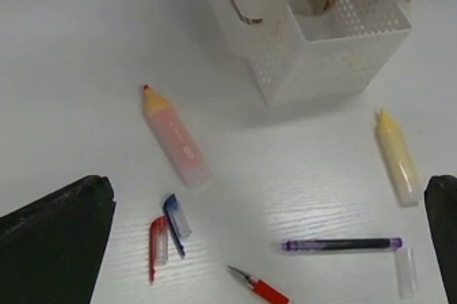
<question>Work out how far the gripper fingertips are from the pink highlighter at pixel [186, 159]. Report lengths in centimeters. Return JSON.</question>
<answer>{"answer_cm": 30.1}</answer>
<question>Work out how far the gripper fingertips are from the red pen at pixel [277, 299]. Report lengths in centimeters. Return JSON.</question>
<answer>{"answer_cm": 28.4}</answer>
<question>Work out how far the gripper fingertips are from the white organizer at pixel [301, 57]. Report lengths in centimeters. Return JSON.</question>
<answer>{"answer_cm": 30.6}</answer>
